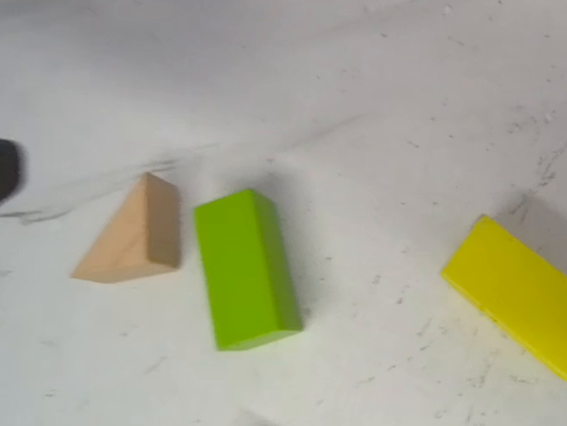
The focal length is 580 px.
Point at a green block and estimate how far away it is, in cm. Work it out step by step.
Position in the image: (236, 222)
Edge pixels: (228, 195), (261, 344)
Span in the image = √((261 − 228)² + (344 − 195)²) = 153 px
Physical span ≈ 6.2 cm
Distance from the camera = focal length × physical span ÷ span in the image = 580 × 6.2 ÷ 153 = 23.5 cm
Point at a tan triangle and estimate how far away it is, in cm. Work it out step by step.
Position in the image: (138, 244)
Edge pixels: (109, 221), (175, 268)
Span in the image = √((175 − 109)² + (268 − 221)²) = 81 px
Physical span ≈ 3.7 cm
Distance from the camera = focal length × physical span ÷ span in the image = 580 × 3.7 ÷ 81 = 26.5 cm
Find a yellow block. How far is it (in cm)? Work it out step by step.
Position in the image: (510, 283)
Edge pixels: (503, 329), (551, 265)
Span in the image = √((551 − 503)² + (329 − 265)²) = 80 px
Physical span ≈ 2.9 cm
Distance from the camera = focal length × physical span ÷ span in the image = 580 × 2.9 ÷ 80 = 21.0 cm
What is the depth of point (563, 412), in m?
0.234
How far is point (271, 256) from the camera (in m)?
0.254
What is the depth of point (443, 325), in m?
0.252
